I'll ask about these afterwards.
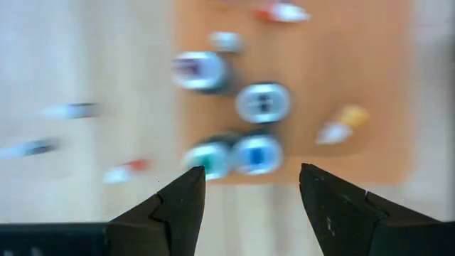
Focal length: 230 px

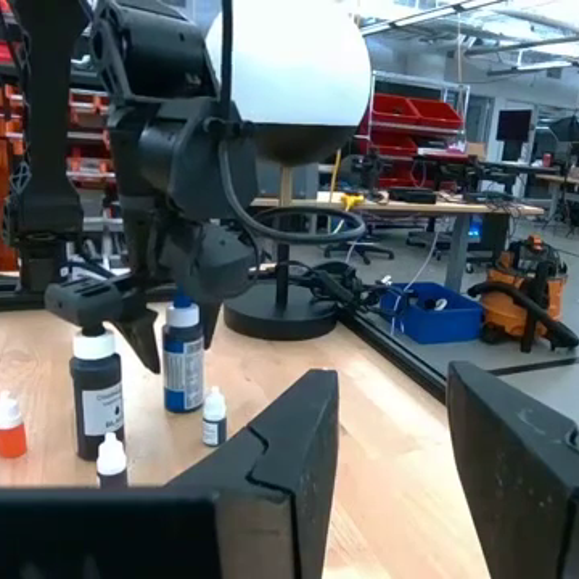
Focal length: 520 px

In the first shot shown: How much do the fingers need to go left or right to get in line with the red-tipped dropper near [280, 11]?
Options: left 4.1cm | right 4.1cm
right 4.1cm
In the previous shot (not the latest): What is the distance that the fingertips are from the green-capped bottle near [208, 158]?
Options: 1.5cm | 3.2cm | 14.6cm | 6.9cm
6.9cm
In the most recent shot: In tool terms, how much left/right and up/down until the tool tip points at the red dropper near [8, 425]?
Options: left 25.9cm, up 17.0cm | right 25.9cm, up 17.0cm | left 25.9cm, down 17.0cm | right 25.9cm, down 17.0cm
left 25.9cm, down 17.0cm
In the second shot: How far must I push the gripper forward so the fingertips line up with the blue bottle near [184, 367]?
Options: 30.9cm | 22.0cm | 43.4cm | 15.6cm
30.9cm
